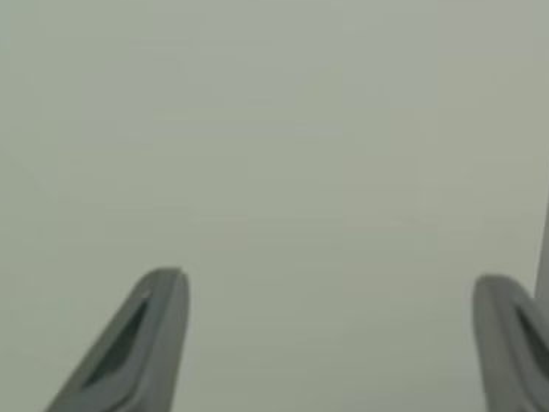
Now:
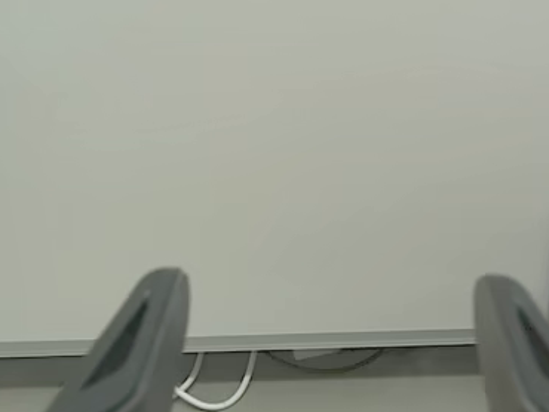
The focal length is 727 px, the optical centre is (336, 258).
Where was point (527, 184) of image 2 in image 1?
[465, 363]
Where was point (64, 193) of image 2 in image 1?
[26, 338]
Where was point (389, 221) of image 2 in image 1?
[335, 388]
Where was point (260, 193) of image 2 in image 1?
[214, 353]
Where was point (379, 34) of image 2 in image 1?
[336, 222]
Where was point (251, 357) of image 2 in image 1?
out of view
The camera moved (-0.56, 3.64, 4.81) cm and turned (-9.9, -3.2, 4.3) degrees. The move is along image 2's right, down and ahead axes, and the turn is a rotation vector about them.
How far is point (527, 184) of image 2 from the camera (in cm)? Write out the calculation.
Match in image 1: (465, 363)
Lens distortion: small
Without the rotation = (465, 363) rotated by (9.9, 3.2, -4.3) degrees = (509, 226)
Shift in y = 226 − 184 = 42 px
Pixels from centre = 226 − 258 = -32 px
Depth = (focal length × move down − pixels from centre × move ahead) ÷ shift = (727 × 3.64 − (-32) × 4.81) ÷ 42 = (2646.28 − (-153.92)) ÷ 42 = 2800.2 ÷ 42 = 66.7 cm
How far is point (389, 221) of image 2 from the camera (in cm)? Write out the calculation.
Match in image 1: (335, 388)
Lens distortion: small
Without the rotation = (335, 388) rotated by (9.9, 3.2, -4.3) degrees = (380, 259)
Shift in y = 259 − 221 = 38 px
Pixels from centre = 259 − 258 = 1 px
Depth = (focal length × move down − pixels from centre × move ahead) ÷ shift = (727 × 3.64 − 1 × 4.81) ÷ 38 = (2646.28 − 4.81) ÷ 38 = 2641.47 ÷ 38 = 69.5 cm
